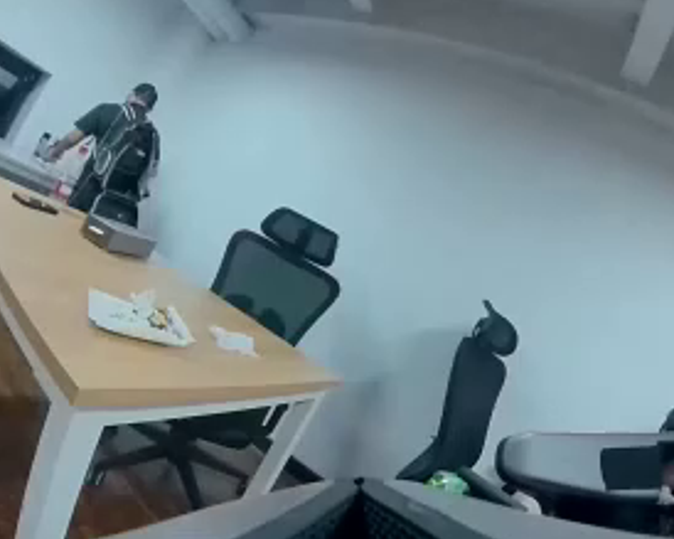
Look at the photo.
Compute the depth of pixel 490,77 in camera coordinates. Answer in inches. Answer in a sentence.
The estimated depth of pixel 490,77 from the camera is 78.0 inches.
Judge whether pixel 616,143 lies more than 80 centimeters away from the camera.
Yep
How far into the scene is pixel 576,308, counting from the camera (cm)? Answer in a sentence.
Relative to the camera, pixel 576,308 sits at a depth of 156.5 centimeters.
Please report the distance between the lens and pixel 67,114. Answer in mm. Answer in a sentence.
Pixel 67,114 sits 2527 millimeters from the camera.
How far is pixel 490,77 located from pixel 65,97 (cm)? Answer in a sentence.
The direct distance between pixel 490,77 and pixel 65,97 works out to 307.0 centimeters.
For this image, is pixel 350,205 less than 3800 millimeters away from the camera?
Yep
